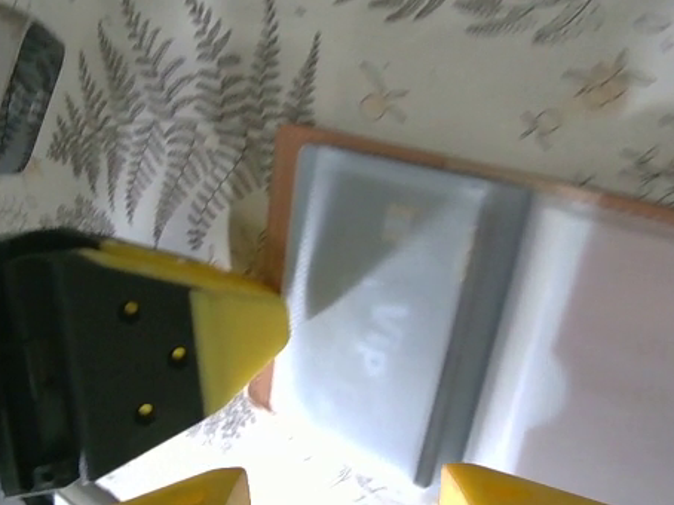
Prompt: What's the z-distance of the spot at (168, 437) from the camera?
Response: around 0.153 m

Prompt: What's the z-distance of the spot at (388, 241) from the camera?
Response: around 0.163 m

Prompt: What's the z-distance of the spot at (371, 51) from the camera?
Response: around 0.175 m

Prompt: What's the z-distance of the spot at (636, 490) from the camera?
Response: around 0.147 m

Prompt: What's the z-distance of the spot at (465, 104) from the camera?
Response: around 0.161 m

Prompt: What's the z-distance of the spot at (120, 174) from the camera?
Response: around 0.247 m

